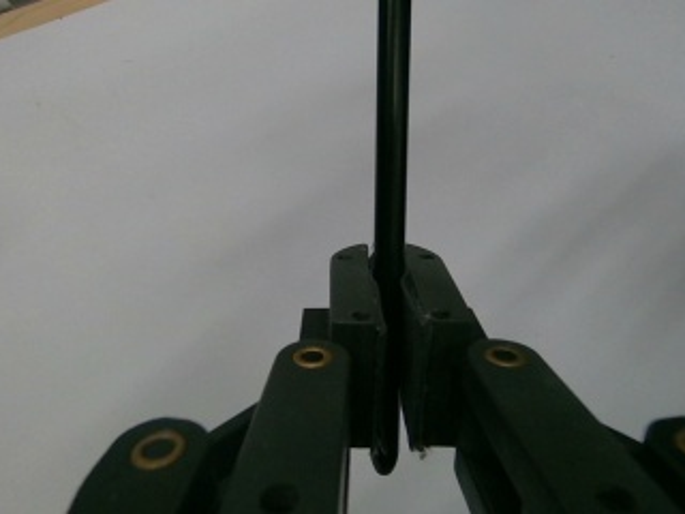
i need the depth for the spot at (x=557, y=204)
about 21.9 centimeters
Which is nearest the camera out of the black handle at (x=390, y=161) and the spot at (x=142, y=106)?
the black handle at (x=390, y=161)
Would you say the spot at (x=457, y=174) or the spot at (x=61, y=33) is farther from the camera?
the spot at (x=61, y=33)
